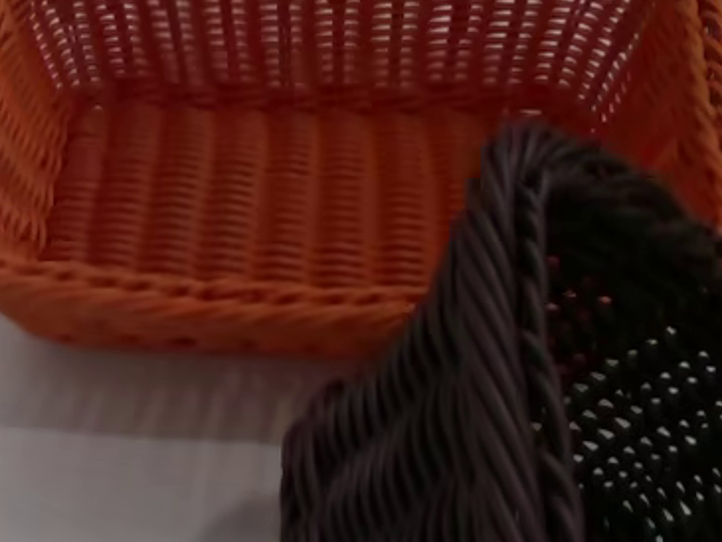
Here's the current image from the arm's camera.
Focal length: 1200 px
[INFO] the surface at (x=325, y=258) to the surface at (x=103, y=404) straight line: 10.9 centimeters
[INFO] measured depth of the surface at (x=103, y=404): 45.7 centimeters
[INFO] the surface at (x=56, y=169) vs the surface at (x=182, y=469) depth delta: 7.8 centimeters
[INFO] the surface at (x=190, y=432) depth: 45.1 centimeters
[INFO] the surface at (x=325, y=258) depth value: 49.7 centimeters
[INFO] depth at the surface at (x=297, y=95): 54.6 centimeters
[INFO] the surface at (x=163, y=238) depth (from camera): 50.2 centimeters
